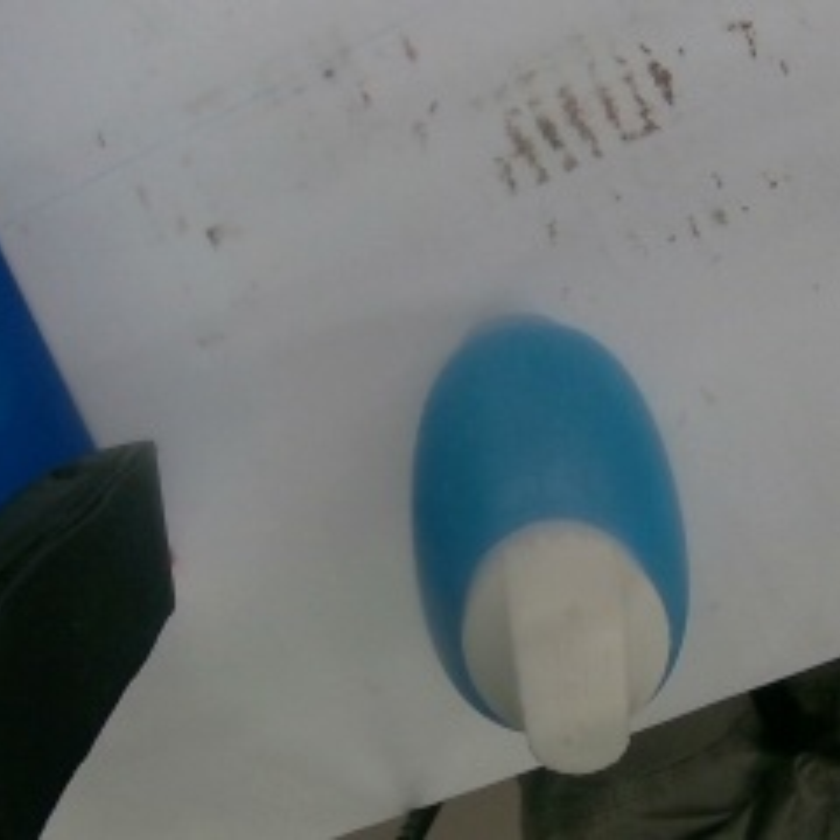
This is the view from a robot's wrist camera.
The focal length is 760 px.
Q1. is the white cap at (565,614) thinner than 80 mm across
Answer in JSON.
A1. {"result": true}

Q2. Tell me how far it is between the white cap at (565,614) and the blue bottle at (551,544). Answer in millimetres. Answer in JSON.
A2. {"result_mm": 13}

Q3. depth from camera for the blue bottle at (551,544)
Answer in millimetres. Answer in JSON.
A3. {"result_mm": 124}

